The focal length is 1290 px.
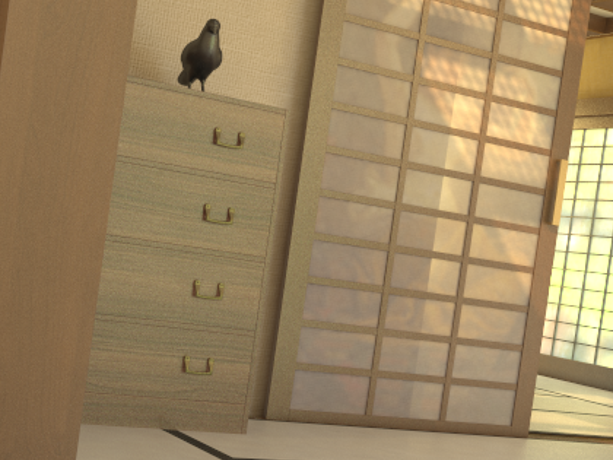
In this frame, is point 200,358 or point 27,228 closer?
point 27,228

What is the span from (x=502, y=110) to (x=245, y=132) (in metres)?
1.51

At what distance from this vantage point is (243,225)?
4725mm

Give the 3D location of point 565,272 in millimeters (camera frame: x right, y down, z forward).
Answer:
(2191, 351, 10837)

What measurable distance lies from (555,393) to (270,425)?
4218 millimetres

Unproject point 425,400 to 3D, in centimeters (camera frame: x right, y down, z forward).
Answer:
(52, 75, 564)

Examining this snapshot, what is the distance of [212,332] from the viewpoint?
4689 mm

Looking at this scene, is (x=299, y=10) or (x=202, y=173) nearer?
(x=202, y=173)

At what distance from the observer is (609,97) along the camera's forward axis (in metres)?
10.5

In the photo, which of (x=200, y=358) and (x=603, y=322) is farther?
(x=603, y=322)

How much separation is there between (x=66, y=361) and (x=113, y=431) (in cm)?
238

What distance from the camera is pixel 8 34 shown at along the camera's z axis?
2.05 metres

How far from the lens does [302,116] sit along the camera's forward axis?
5.46 metres

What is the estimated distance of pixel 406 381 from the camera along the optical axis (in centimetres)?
559

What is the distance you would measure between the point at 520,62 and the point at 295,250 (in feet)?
4.49

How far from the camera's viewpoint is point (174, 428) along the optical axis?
183 inches

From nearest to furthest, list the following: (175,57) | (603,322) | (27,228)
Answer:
(27,228)
(175,57)
(603,322)

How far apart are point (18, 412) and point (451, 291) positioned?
148 inches

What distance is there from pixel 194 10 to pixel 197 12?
1 cm

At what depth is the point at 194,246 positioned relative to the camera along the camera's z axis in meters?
4.65

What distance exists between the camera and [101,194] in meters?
2.12

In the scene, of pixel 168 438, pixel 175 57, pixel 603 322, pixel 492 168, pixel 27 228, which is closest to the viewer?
pixel 27 228

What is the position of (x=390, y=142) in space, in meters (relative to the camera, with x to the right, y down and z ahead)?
(0.36, -0.37, 5.52)
